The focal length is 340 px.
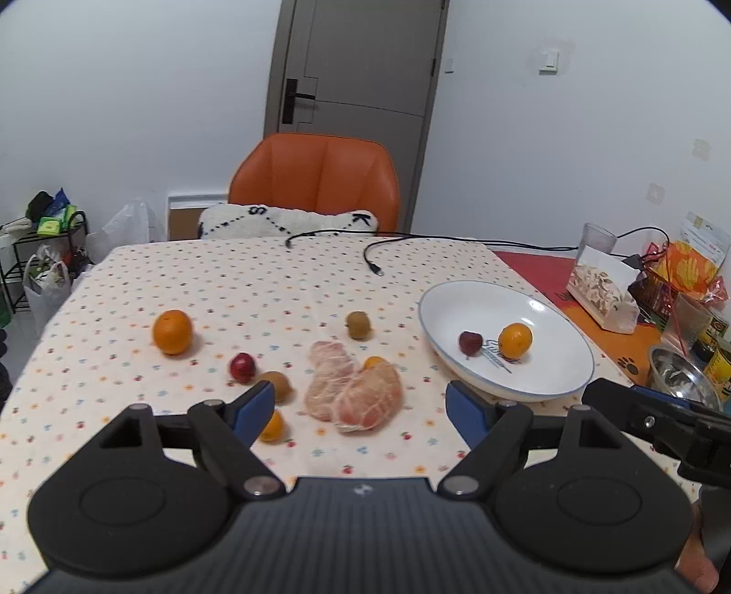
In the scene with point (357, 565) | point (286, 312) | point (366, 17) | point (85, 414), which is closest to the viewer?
point (357, 565)

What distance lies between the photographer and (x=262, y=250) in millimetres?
512

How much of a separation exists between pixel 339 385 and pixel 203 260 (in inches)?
12.47

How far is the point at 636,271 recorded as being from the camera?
0.426m

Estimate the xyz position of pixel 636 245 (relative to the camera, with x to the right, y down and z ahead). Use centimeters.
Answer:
(74.7, -16.4, 69.4)

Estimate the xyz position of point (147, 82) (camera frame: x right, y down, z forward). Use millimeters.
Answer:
(-1039, -1076, 1127)

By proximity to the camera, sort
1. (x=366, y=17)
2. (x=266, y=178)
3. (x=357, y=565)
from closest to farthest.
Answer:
(x=357, y=565), (x=266, y=178), (x=366, y=17)

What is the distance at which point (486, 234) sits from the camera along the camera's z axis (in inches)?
53.49

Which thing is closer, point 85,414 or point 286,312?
point 85,414

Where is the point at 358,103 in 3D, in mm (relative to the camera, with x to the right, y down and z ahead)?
(-21, -1039, 1525)

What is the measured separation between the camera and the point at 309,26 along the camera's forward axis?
122.6 cm

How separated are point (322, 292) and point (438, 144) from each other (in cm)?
153.6

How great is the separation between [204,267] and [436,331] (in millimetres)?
323

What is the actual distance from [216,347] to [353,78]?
64.95 inches

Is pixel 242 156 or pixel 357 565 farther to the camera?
pixel 242 156

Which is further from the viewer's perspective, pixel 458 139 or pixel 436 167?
pixel 436 167

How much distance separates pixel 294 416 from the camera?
0.830 feet

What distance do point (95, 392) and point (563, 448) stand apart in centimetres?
32.5

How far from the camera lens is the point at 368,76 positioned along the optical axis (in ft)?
4.782

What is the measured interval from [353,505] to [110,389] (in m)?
0.283

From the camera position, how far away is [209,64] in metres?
1.198

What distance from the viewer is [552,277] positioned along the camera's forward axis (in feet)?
1.998

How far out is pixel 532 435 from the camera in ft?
0.287
